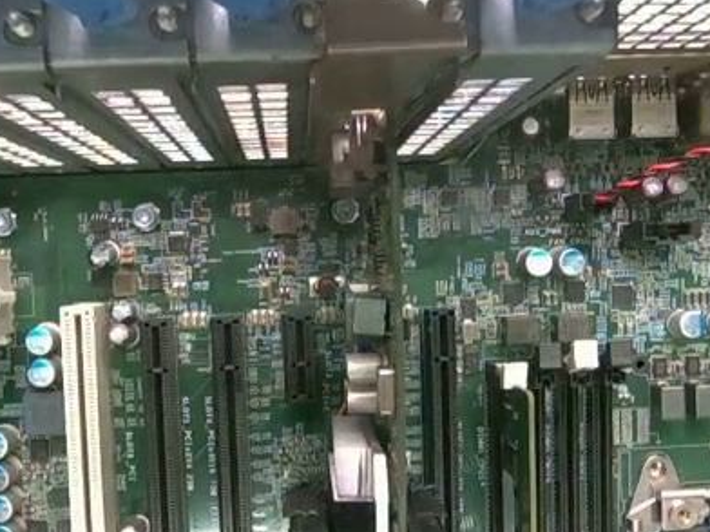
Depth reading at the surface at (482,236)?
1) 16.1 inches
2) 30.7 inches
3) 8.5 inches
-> 3
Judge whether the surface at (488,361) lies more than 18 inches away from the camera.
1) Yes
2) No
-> 2
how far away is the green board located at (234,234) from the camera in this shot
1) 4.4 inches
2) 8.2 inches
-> 2
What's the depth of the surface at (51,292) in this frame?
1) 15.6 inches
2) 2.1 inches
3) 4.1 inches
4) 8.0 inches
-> 4
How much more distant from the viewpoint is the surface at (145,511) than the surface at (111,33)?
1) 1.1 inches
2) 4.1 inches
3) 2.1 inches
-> 2
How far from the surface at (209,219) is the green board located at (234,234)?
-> 0.3 inches
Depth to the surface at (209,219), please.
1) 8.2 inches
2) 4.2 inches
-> 1
